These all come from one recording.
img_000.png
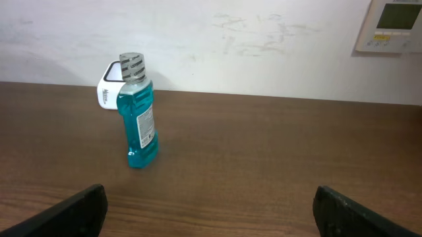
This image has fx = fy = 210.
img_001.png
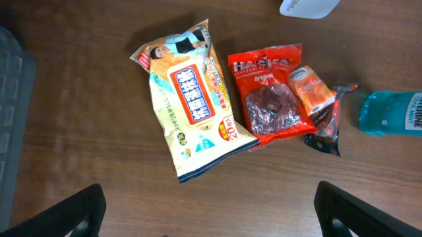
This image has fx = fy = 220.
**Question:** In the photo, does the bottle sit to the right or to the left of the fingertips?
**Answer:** right

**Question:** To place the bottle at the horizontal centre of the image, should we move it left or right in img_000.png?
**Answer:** right

